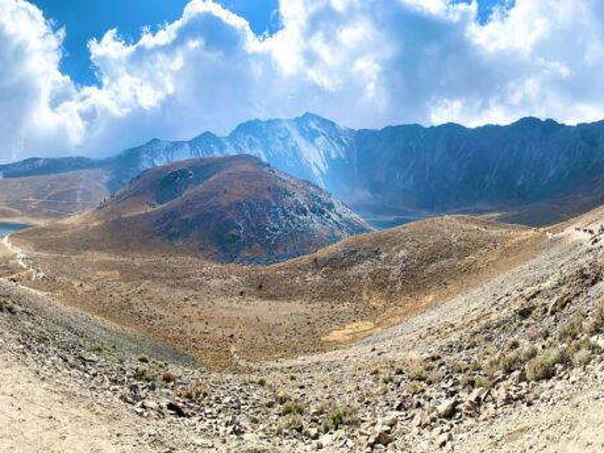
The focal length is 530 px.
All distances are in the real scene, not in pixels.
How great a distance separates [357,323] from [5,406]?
44.0 meters

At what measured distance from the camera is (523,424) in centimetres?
1410

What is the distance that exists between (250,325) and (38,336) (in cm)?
3310

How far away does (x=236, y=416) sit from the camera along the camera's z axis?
805 inches

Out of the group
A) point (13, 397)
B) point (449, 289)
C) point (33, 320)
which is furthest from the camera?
point (449, 289)

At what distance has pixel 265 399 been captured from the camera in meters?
23.8

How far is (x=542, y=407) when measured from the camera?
1459 cm

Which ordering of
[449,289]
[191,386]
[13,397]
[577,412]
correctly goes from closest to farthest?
[577,412], [13,397], [191,386], [449,289]

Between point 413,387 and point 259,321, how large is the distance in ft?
127

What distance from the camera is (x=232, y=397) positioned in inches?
930

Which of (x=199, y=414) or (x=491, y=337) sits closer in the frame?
(x=199, y=414)

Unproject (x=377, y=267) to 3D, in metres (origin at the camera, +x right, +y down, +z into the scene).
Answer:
(10.89, 6.04, 76.96)

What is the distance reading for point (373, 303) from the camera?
217 feet

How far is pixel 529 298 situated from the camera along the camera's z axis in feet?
98.1

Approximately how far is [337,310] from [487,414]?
159 ft

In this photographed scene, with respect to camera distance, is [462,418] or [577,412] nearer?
[577,412]

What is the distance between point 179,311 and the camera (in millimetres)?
62772

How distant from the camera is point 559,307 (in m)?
23.7

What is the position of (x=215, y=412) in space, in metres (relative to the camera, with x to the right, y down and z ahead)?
(-3.41, 7.33, 20.87)

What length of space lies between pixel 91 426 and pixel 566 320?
58.8ft

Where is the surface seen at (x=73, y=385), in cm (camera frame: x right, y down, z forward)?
(-822, 570, 1908)

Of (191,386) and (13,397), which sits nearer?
(13,397)

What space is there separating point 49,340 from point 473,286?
133 feet
